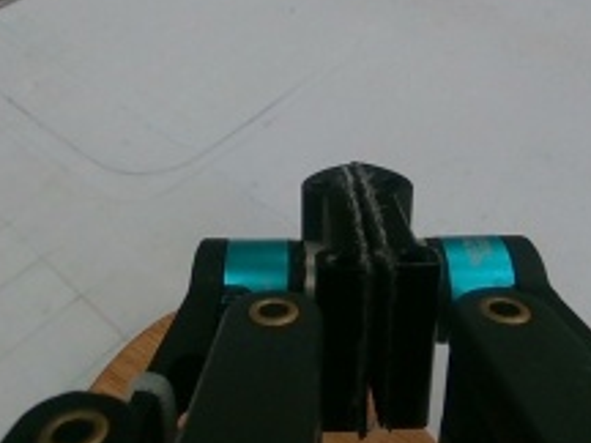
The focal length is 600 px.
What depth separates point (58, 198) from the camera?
191 mm

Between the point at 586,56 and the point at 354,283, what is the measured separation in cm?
21.6

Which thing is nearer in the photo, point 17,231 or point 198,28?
point 17,231

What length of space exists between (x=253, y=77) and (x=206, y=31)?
1.44 inches

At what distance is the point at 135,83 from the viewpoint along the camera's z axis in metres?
0.226

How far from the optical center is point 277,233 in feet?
0.606

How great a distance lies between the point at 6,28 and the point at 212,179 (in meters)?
0.127

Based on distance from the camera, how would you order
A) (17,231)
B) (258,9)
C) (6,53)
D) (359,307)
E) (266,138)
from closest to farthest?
(359,307)
(17,231)
(266,138)
(6,53)
(258,9)

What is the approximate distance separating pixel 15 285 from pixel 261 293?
127 mm

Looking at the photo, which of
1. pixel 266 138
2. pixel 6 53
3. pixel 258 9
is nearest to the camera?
pixel 266 138

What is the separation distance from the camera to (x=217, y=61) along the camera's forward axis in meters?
0.236

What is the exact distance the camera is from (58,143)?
0.678ft

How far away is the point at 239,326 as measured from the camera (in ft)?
0.214

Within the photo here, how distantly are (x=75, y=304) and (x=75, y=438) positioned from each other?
0.122m

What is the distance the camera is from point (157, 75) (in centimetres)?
23.0

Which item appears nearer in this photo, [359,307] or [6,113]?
[359,307]

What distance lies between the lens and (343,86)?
22.8 centimetres

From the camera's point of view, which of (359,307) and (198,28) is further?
(198,28)

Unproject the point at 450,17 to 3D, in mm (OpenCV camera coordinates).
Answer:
(68, -89, 257)

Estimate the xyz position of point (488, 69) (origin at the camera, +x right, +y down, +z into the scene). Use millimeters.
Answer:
(77, -61, 236)

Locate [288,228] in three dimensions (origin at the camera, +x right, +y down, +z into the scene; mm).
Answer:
(-2, 2, 186)

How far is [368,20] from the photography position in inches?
10.05
